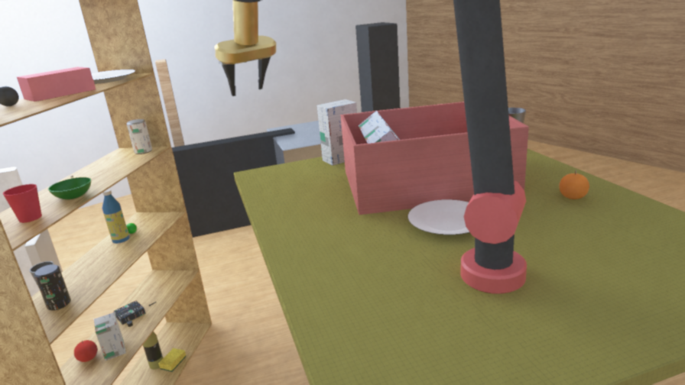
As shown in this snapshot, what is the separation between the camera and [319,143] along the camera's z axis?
2826 millimetres

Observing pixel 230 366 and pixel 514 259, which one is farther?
pixel 230 366

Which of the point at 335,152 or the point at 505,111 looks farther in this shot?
the point at 335,152

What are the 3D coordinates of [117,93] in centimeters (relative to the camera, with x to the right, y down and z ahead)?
(-86.2, -37.9, 185.4)

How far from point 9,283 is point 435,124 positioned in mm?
1188

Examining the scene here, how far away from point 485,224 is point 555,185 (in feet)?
1.720

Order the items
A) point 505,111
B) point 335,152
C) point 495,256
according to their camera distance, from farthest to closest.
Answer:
point 335,152
point 495,256
point 505,111

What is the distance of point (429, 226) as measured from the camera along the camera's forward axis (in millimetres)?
1045

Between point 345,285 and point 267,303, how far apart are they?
158.0 cm

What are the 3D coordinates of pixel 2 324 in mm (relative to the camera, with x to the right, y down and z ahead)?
(-895, 347, 1276)

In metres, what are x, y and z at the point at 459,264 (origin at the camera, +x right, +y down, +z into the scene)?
(0.218, 0.135, 0.904)

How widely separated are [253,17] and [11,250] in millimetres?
851

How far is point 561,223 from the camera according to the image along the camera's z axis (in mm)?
1017

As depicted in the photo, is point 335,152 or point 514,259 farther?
point 335,152

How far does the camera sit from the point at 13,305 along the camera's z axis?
124.2 cm

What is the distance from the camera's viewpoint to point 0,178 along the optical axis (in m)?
2.258

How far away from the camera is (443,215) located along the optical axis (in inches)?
42.95

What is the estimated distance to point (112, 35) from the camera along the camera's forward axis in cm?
176.6

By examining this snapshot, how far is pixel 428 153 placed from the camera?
1.096 meters

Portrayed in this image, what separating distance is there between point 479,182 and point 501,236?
0.305ft

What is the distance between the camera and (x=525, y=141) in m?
1.108

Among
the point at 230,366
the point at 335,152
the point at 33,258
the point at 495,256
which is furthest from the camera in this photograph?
the point at 33,258

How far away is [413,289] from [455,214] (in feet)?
0.999
